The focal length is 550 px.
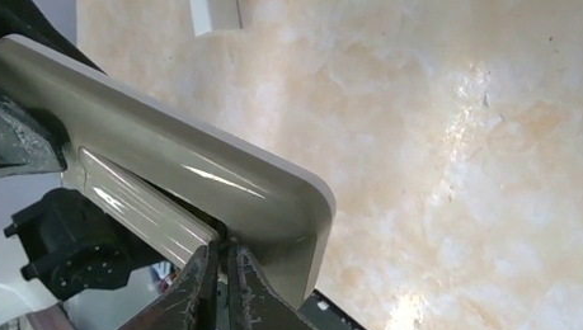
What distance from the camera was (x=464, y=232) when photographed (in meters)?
0.314

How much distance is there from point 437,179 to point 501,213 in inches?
1.56

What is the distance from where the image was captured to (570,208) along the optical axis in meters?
0.270

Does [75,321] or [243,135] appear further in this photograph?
[75,321]

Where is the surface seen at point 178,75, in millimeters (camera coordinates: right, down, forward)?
(-105, -82, 501)

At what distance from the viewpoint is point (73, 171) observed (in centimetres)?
16.9

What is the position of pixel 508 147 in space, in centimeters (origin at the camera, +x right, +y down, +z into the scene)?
(10.8, -0.8, 28.7)

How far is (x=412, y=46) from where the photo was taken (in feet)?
1.038

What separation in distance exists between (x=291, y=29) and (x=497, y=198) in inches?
6.94

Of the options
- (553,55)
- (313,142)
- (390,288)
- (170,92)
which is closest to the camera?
(553,55)

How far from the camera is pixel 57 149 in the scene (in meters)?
0.160

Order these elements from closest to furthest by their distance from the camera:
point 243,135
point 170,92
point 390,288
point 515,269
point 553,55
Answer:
point 553,55
point 515,269
point 390,288
point 243,135
point 170,92

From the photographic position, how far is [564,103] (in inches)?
10.40

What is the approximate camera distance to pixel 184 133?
14.9 centimetres

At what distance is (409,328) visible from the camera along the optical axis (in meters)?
0.355

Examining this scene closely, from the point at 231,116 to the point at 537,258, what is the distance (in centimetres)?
25.5

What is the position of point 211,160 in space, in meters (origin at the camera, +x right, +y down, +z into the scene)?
(-0.021, -0.001, 0.144)

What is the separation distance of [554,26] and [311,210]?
183 mm

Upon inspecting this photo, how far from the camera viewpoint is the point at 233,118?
45.1 centimetres

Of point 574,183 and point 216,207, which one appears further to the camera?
point 574,183

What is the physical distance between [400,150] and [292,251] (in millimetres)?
205

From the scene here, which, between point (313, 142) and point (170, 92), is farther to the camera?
point (170, 92)

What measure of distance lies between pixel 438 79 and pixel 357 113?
0.061 metres
